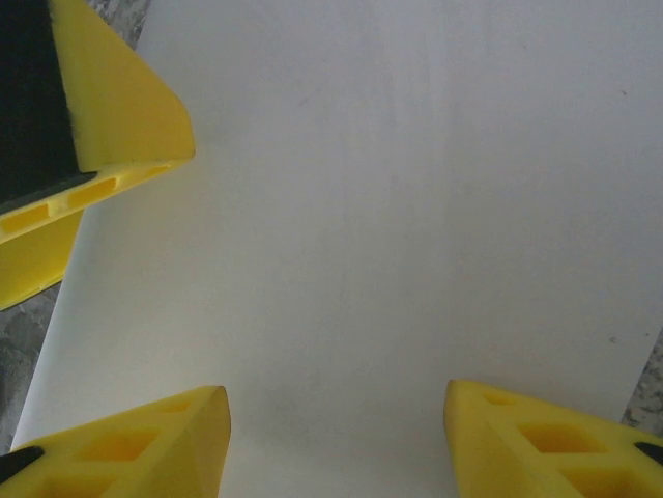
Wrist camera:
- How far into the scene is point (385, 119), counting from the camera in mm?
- 118 millimeters
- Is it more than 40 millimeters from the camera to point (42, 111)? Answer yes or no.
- yes
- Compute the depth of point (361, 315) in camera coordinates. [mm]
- 113 millimeters
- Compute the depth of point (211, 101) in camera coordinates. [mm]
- 165 millimeters
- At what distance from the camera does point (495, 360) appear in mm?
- 93 millimeters
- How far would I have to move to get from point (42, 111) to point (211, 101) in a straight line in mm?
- 108 millimeters
